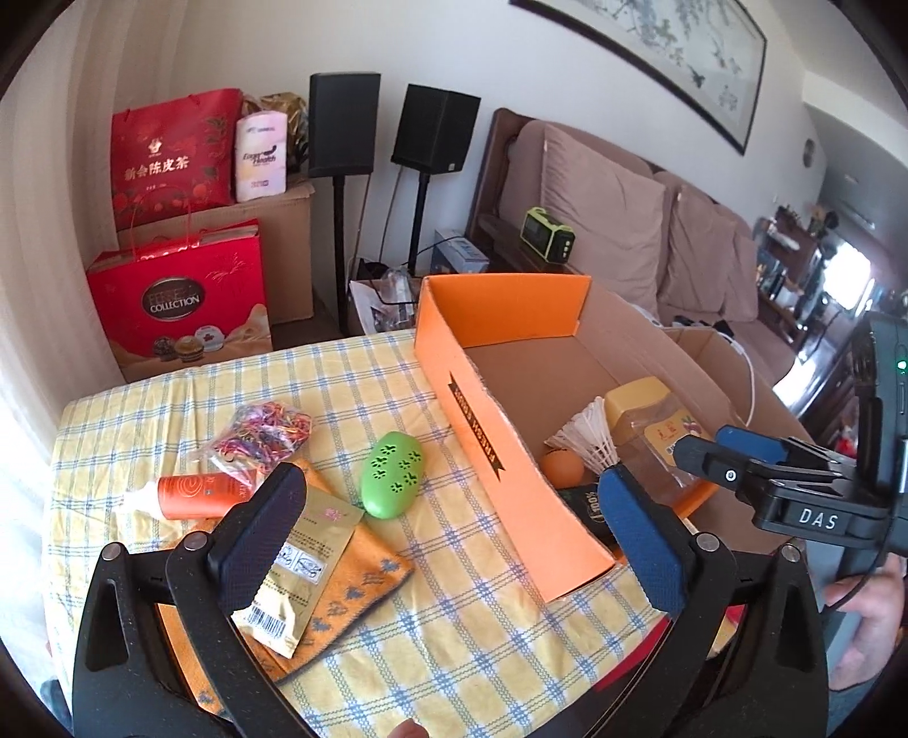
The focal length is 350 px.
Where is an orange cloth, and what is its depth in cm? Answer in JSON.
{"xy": [363, 585], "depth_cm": 18.6}
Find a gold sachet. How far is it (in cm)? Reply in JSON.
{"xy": [306, 561], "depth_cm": 19.0}
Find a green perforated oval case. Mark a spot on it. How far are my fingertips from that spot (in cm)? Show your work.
Where the fingertips would meet: at (450, 458), depth: about 13.1 cm
Green perforated oval case: at (392, 474), depth: about 24.3 cm
Forward = object depth - fingertip depth = 24.3 - 13.1 = 11.2 cm
Right of the fingertips: about -4.2 cm
Down from the fingertips: about 4.3 cm
Straight-line distance = sqrt(forward^2 + right^2 + down^2) = sqrt(11.2^2 + (-4.2)^2 + 4.3^2) = 12.7 cm
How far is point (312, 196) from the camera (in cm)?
53.5
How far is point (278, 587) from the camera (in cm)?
17.1
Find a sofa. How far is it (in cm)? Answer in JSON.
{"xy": [624, 216], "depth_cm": 89.3}
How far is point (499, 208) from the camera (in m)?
0.995
